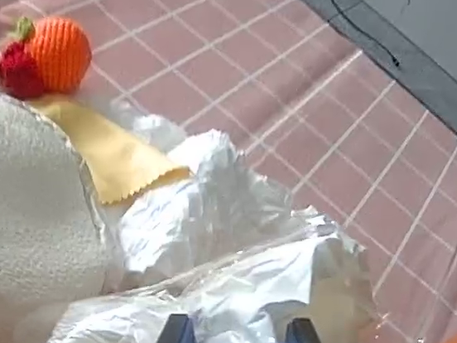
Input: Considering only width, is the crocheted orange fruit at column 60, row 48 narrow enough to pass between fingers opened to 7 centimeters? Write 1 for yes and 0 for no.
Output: 1
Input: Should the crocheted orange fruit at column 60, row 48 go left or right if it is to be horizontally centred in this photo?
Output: Right.
